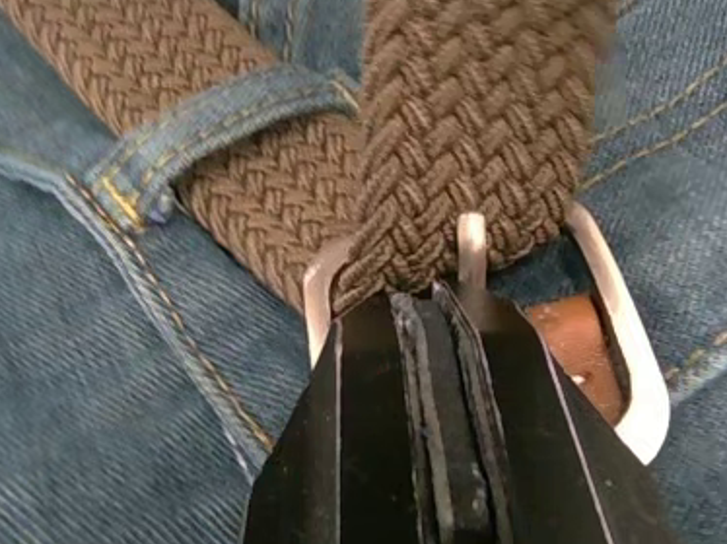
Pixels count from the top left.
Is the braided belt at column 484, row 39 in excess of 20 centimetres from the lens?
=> No.
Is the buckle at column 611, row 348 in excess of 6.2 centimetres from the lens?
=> Yes.
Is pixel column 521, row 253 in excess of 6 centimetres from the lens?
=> Yes.
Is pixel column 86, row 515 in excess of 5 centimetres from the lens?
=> Yes.
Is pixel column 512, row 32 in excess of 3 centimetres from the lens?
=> Yes.
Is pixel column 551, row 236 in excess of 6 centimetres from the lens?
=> Yes.
